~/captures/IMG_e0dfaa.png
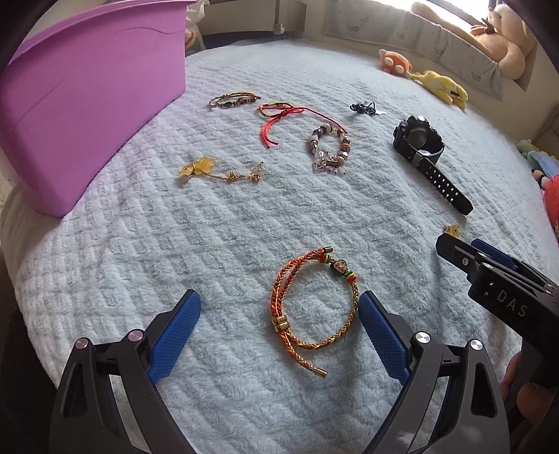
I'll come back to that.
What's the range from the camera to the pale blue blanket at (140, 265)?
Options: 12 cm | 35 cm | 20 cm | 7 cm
12 cm
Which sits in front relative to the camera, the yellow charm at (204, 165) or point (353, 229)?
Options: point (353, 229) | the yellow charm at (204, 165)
point (353, 229)
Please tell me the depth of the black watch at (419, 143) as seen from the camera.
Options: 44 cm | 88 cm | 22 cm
22 cm
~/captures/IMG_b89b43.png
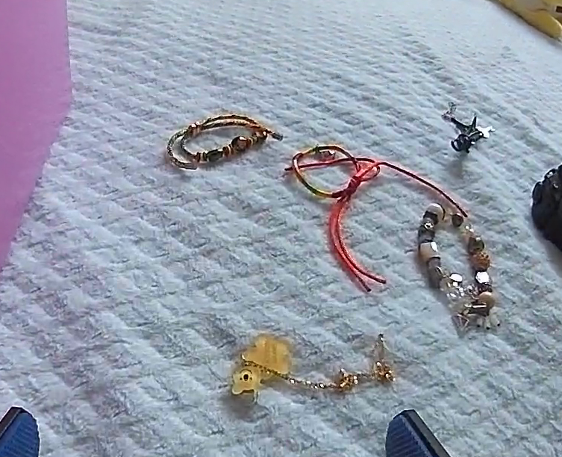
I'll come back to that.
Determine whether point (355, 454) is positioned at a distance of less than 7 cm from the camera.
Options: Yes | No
No
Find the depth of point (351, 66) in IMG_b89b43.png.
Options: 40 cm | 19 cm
40 cm
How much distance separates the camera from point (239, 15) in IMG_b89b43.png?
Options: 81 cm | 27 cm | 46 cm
46 cm
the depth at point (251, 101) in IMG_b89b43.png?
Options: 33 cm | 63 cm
33 cm
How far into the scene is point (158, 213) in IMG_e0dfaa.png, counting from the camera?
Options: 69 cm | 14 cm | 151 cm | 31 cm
14 cm
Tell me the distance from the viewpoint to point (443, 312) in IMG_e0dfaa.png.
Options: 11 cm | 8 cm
11 cm
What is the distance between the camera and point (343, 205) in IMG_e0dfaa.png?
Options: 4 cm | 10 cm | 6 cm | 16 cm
16 cm
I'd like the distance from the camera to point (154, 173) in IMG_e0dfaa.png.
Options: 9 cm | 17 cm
17 cm
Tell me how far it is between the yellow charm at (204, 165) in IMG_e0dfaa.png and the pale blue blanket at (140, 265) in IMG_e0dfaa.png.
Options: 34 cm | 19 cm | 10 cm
10 cm
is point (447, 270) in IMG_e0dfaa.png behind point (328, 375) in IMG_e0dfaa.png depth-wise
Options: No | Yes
Yes
